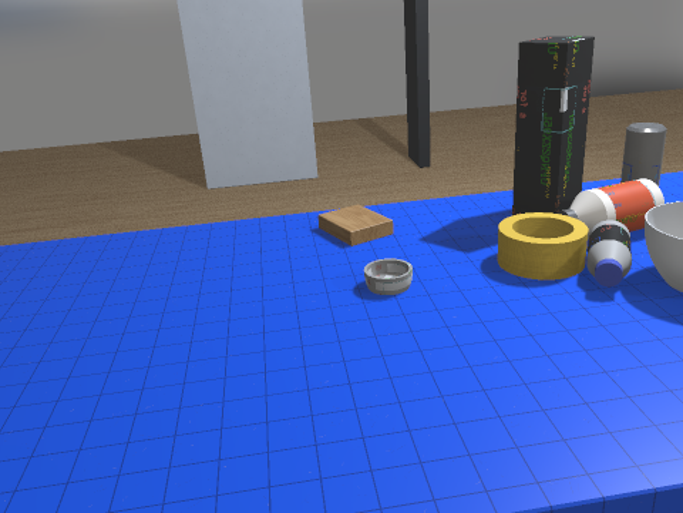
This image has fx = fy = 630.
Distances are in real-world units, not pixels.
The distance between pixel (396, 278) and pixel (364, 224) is 192 mm.
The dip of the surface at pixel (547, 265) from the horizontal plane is 90°.
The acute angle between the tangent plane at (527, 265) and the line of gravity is 0°.
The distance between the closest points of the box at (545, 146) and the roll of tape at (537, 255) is 74 mm.
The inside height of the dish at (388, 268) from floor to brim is 18 mm.
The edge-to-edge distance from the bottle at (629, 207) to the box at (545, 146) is 25 mm.
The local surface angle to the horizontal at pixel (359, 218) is 0°.
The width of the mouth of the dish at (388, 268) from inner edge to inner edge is 52 mm.
